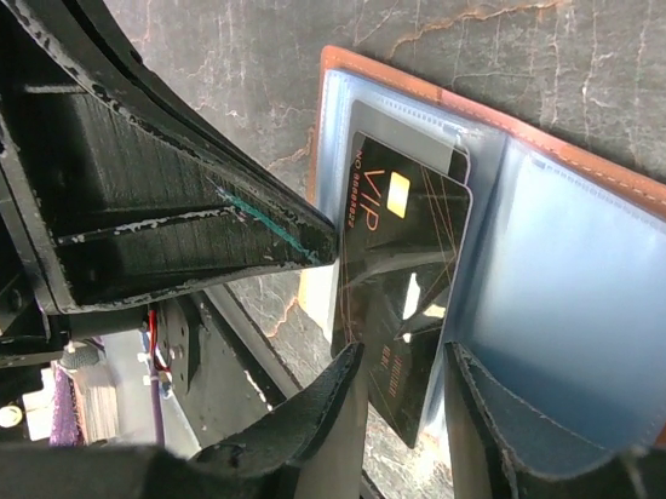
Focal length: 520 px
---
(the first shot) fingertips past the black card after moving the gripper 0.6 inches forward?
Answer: No
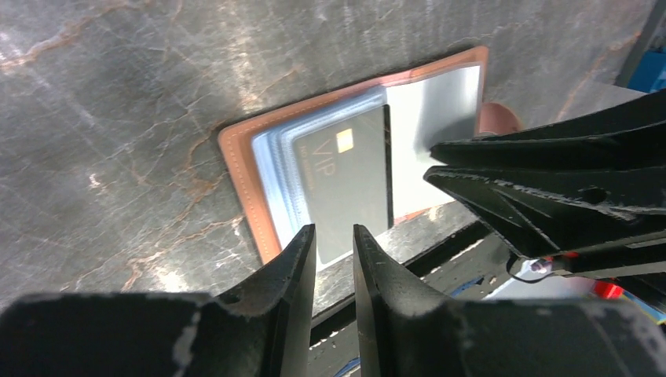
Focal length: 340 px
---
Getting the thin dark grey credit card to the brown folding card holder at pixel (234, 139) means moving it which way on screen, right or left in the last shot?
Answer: Left
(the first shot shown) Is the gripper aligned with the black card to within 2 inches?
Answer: Yes
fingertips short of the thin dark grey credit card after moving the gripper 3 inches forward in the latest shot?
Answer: No
